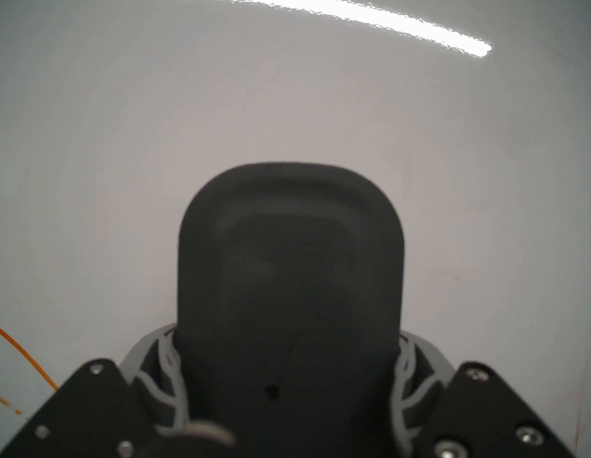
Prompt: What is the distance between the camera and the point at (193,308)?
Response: 3.6 in

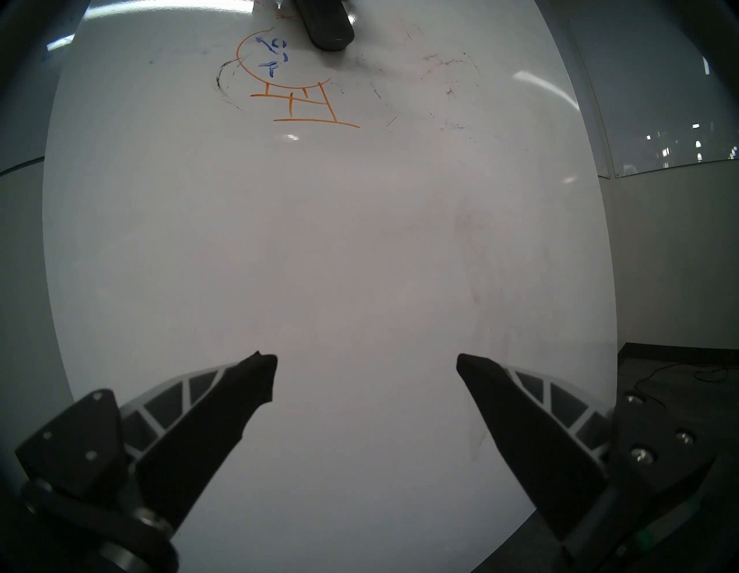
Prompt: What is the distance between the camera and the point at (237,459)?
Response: 9.2 in

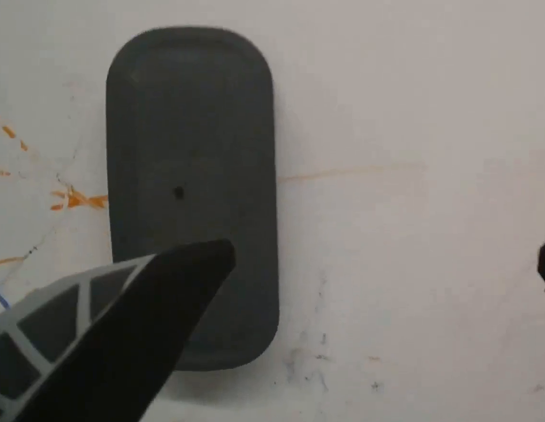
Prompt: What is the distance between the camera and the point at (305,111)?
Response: 7.4 in

